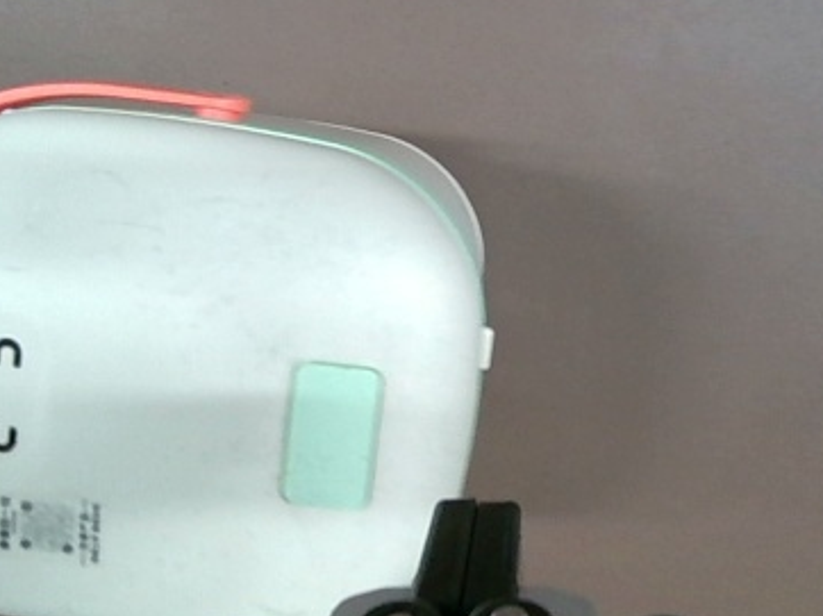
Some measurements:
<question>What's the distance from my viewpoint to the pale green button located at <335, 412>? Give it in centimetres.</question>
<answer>25.0 cm</answer>
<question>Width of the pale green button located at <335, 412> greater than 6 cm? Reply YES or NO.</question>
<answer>NO</answer>
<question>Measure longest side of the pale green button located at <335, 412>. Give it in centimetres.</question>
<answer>4.2 cm</answer>
